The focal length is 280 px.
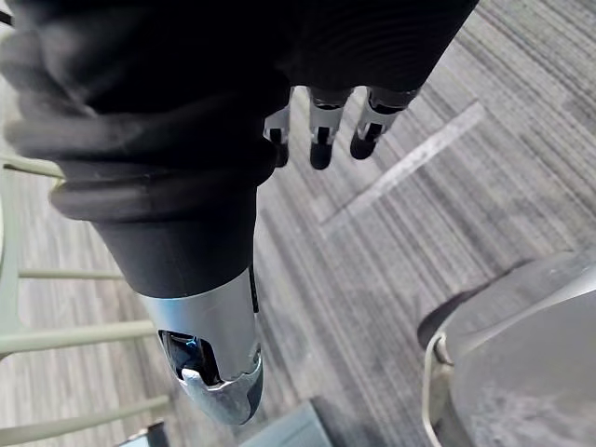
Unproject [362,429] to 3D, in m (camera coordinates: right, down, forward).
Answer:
(0.119, 0.329, 0.469)

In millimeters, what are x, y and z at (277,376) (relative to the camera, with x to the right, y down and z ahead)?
(-28, 295, 576)

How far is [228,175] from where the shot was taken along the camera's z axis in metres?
0.05

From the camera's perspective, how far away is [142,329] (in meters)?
0.67

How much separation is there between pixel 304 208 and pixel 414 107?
10.67 inches

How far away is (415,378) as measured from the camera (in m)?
0.43

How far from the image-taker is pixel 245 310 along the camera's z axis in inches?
3.03

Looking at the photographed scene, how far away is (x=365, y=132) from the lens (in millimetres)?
152

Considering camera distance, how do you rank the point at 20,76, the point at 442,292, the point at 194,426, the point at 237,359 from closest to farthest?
1. the point at 20,76
2. the point at 237,359
3. the point at 442,292
4. the point at 194,426

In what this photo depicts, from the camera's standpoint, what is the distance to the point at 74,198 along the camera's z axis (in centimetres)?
4.9

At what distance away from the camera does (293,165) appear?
626 mm

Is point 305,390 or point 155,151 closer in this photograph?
point 155,151

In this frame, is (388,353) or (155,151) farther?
(388,353)

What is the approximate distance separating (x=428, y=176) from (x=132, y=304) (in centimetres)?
90.6

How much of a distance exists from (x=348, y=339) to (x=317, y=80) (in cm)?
49.7

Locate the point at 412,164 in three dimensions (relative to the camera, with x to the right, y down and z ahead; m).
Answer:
(0.207, -0.120, 0.482)

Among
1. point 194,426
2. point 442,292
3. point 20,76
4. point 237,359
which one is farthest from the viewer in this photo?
point 194,426

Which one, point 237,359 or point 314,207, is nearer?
point 237,359

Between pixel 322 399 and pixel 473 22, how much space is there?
0.70m

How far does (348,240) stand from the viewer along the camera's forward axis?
52.9cm

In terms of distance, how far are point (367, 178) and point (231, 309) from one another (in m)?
0.49

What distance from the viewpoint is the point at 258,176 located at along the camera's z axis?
5.8 cm

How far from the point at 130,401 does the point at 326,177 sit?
912mm
